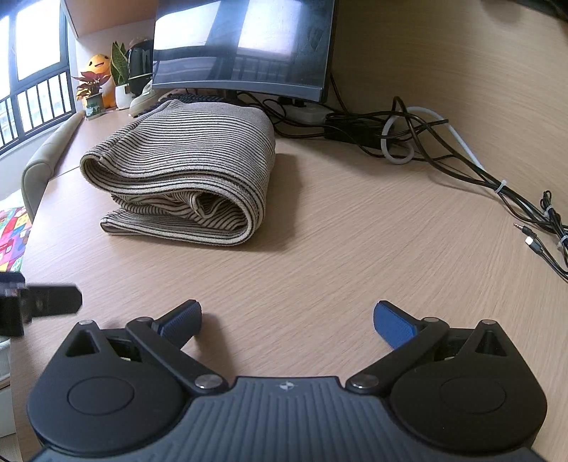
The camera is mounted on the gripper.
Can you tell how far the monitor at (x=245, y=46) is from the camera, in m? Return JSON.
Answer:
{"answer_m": 0.297}
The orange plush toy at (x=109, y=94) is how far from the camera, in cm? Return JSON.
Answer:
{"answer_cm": 121.0}
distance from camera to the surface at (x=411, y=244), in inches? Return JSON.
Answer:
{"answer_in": 8.5}
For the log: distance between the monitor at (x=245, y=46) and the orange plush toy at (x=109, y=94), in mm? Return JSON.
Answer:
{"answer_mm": 1560}
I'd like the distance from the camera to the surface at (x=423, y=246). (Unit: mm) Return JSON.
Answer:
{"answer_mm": 214}
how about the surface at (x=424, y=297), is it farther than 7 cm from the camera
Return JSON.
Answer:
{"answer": true}
